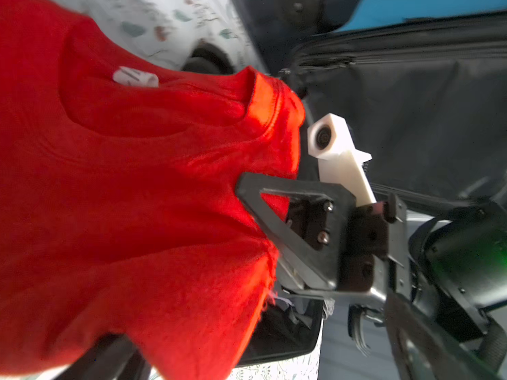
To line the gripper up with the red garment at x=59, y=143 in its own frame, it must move 36 millimeters up.
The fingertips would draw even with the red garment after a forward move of 90 millimeters.
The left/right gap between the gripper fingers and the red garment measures 145 millimeters to the left.
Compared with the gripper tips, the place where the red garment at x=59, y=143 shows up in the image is higher.
